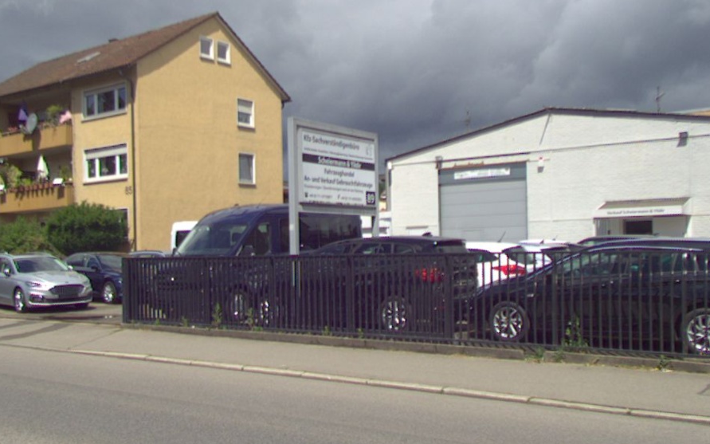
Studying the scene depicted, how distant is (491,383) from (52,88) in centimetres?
3145

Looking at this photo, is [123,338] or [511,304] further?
[123,338]

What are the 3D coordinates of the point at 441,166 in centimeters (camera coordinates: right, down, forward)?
(368, -229, 3491)

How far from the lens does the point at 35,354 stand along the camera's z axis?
1279cm

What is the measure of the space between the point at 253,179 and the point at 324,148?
82.5ft

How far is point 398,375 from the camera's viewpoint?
32.0 ft

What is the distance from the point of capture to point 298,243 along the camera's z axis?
13694mm

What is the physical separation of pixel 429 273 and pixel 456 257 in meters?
0.80

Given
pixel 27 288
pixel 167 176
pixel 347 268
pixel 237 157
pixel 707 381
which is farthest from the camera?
pixel 237 157

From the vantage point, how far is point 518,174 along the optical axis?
33049 millimetres

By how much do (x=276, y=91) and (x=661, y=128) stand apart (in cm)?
1890

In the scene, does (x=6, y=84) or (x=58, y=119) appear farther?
(x=6, y=84)

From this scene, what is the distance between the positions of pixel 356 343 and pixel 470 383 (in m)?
3.15

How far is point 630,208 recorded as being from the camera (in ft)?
94.9

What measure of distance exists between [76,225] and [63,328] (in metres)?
15.4

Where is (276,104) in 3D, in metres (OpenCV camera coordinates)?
(-4.05, -5.89, 40.89)

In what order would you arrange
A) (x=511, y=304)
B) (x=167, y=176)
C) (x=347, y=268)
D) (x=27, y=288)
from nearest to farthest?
(x=511, y=304) < (x=347, y=268) < (x=27, y=288) < (x=167, y=176)

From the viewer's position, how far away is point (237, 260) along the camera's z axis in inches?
534

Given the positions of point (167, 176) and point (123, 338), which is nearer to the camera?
point (123, 338)

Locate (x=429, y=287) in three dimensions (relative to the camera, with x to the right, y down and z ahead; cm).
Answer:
(107, 94, 1180)

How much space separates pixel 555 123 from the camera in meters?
32.1

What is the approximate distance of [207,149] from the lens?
120 ft

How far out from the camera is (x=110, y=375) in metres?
10.1
